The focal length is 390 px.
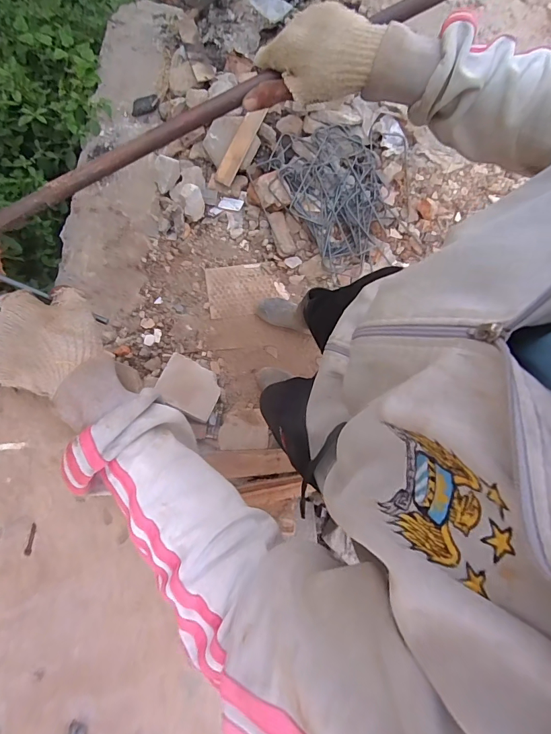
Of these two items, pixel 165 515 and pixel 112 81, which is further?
pixel 112 81

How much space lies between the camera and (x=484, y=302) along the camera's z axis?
21.8cm

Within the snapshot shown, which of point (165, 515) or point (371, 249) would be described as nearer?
point (165, 515)

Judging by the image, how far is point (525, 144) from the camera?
363 millimetres

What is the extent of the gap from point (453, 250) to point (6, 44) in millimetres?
2253

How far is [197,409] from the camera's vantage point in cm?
128.3

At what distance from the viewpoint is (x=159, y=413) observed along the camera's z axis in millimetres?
348

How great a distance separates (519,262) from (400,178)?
57.86 inches

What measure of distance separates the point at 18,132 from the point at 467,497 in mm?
2135

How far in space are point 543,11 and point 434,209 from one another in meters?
1.258

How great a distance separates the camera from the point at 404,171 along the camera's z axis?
4.789 feet

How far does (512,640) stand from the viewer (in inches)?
5.80

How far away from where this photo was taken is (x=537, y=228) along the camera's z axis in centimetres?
21.4

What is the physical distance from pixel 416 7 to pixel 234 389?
1.114 m

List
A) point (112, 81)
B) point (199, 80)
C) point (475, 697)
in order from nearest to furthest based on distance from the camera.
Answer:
point (475, 697)
point (199, 80)
point (112, 81)

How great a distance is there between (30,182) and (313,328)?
57.76 inches

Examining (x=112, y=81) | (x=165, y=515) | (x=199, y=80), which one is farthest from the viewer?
(x=112, y=81)

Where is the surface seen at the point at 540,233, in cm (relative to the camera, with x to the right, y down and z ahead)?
(13.9, -7.4, 21.2)

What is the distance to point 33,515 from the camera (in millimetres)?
374

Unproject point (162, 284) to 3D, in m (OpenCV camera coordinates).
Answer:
(-0.434, -0.326, 1.403)

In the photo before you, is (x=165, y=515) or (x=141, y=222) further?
(x=141, y=222)

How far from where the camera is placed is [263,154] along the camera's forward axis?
1407 millimetres

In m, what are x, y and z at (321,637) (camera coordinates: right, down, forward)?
(0.021, 0.131, 0.226)
